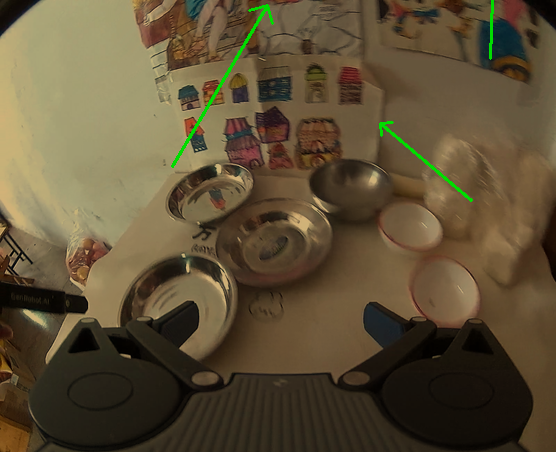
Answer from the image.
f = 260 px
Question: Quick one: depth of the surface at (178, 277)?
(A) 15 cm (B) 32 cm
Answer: B

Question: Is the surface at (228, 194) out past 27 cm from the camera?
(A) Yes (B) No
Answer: A

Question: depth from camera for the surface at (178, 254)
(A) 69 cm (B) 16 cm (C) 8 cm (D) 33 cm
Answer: D

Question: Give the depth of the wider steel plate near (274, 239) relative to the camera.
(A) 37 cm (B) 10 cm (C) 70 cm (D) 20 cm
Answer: A

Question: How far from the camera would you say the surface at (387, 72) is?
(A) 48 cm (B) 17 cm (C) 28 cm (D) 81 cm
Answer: C

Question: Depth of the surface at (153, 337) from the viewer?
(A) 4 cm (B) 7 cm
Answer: B

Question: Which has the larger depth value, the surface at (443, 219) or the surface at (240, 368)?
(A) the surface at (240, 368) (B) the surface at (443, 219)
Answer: B

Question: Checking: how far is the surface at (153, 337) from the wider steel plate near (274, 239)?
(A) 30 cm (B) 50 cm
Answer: A

